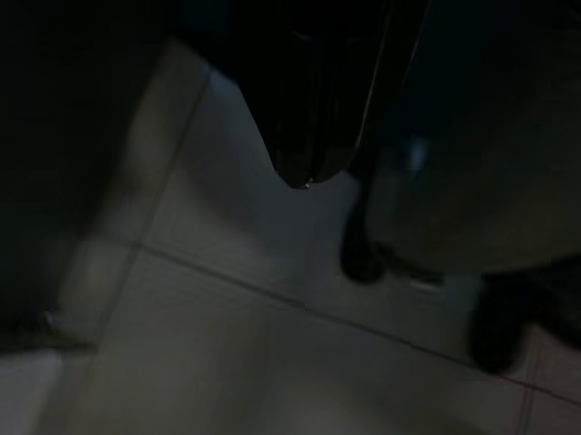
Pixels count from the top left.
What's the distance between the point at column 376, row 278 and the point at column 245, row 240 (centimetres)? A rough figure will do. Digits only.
18

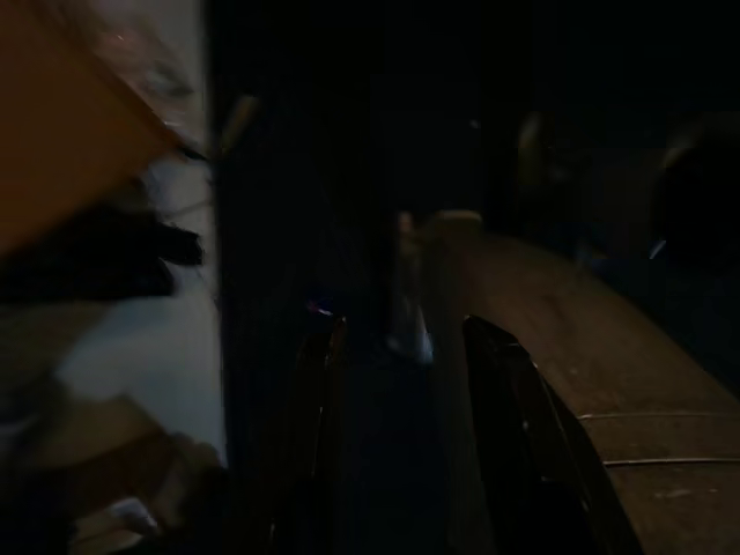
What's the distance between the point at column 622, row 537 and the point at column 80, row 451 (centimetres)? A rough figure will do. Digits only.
97

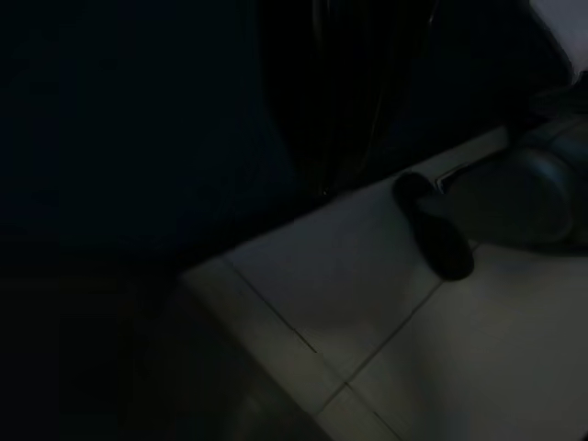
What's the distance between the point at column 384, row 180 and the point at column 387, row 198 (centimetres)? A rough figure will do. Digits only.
3

